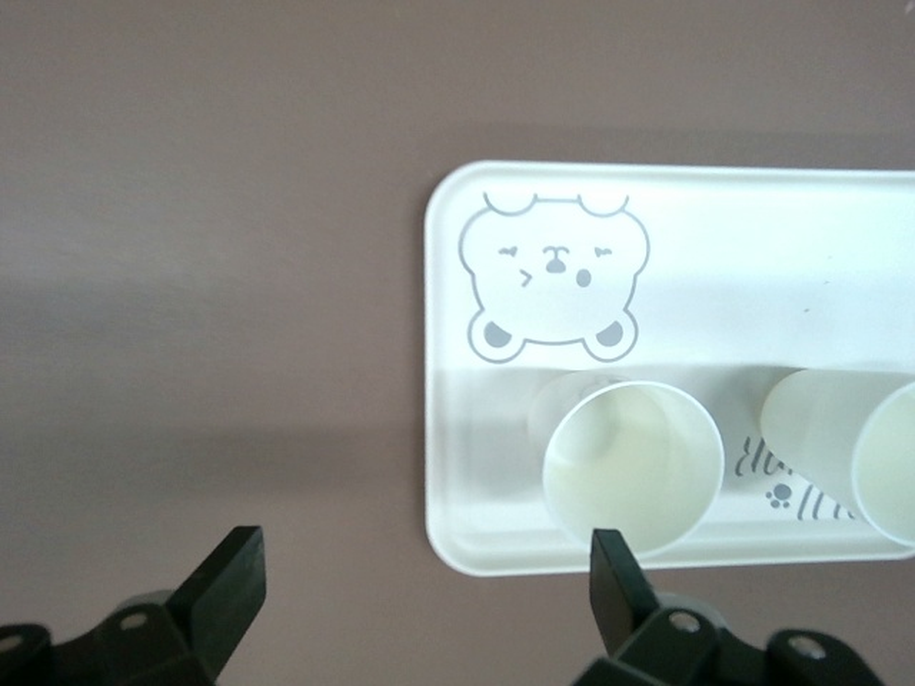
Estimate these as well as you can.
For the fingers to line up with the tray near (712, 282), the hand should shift 15 cm right.
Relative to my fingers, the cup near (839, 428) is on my right.
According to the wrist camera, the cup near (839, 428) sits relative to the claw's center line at 2 cm up.
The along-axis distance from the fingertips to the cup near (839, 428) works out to 9 cm.
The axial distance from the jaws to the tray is 15 cm.
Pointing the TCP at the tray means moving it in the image up.
